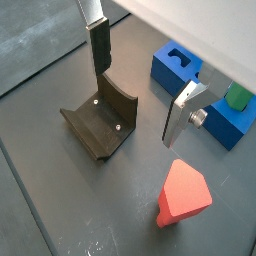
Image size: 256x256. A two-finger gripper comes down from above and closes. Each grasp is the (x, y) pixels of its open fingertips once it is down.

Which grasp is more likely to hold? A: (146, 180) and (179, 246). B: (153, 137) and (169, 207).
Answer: A

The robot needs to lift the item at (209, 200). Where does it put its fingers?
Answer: [[158, 170], [203, 226]]

